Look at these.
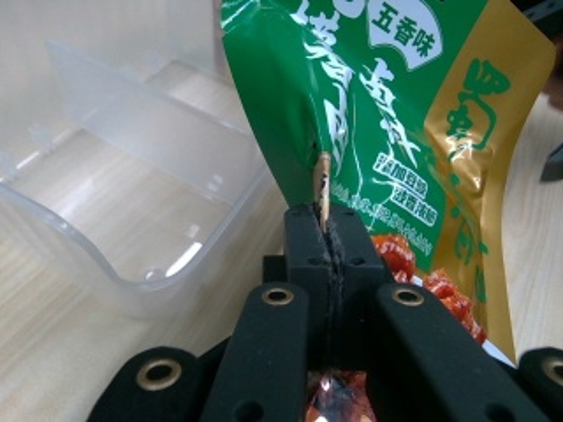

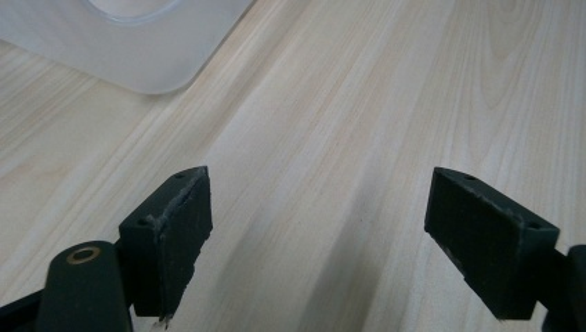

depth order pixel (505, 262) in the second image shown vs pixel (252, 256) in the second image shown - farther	Pixel (252, 256) in the second image shown.
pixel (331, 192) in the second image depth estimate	0.137 meters.
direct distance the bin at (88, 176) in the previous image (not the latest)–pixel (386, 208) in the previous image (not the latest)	0.174 meters.
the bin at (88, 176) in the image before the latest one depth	0.221 meters.
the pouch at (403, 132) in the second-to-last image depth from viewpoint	0.139 meters.
